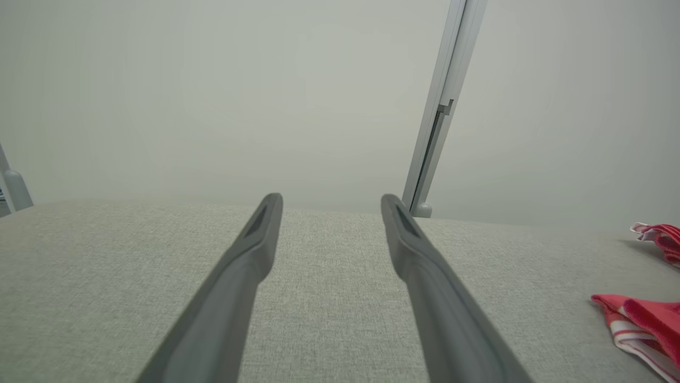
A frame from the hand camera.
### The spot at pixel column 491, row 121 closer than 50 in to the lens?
yes

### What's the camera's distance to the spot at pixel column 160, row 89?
22.0 in

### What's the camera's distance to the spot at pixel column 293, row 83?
22.1 in

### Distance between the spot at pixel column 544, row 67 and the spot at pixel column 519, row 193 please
12.4 in

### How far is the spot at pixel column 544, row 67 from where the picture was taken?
21.8 in

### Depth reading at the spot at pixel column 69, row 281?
8.3 in

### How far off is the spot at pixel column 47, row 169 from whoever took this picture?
24.8 in

